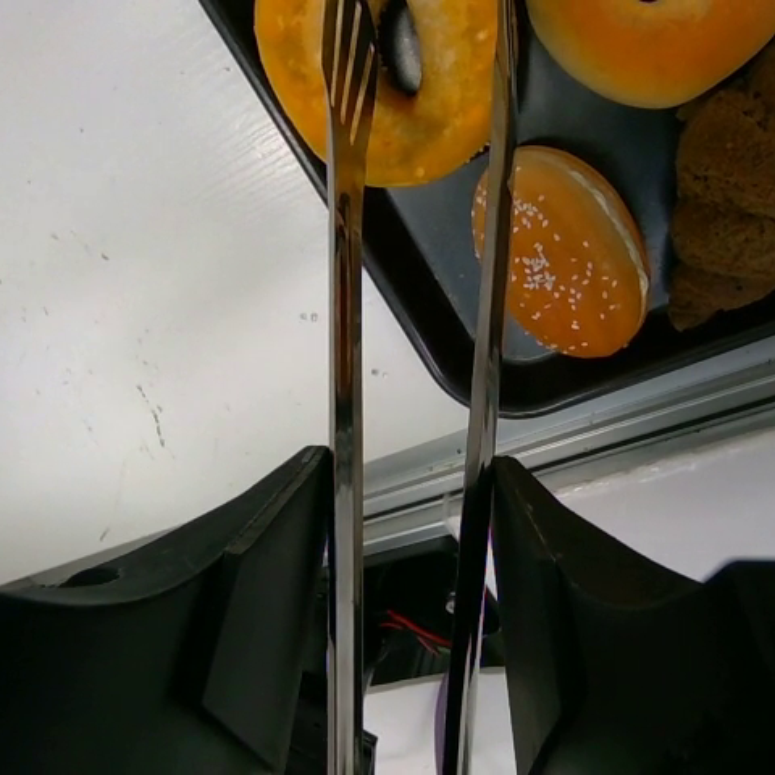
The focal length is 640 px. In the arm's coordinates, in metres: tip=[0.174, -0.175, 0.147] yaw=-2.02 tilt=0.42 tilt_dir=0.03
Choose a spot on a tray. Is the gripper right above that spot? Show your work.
Tray: pixel (420, 254)
Spot straight below the gripper: (487, 276)
Offset right in the picture ~ -0.028 m
Offset up in the picture ~ 0.008 m
Picture right, in the arm's axes = (cos(yaw), sin(yaw)) = (cos(-2.02), sin(-2.02)) = (-0.434, -0.901)
Picture up, in the arm's axes = (-sin(yaw), cos(yaw)) = (0.901, -0.434)
Move = offset right * picture right + offset up * picture up = -0.028 * (-0.434, -0.901) + 0.008 * (0.901, -0.434) = (0.019, 0.022) m
Goal = tip + move = (0.174, -0.175) + (0.019, 0.022) = (0.193, -0.153) m
Length of the move = sqrt(0.019**2 + 0.022**2) = 0.029 m
Lined up (within 0.02 m)? 0.029 >= 0.02, so no
